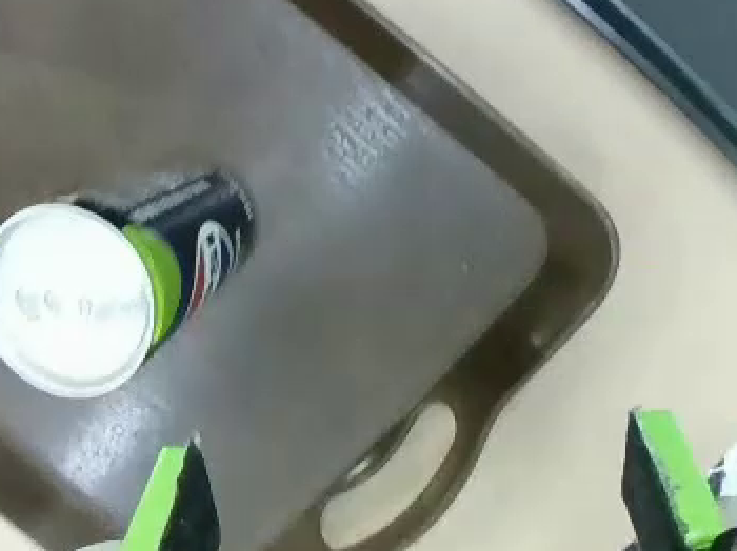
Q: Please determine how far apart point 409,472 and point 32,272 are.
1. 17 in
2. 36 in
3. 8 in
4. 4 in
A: 3
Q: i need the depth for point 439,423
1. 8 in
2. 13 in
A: 2
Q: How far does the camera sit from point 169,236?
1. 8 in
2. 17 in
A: 1
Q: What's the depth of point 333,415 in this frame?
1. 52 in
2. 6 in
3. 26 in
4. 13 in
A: 4
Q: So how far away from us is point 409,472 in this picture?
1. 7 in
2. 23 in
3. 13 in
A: 3
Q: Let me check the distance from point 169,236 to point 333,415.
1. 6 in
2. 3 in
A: 1
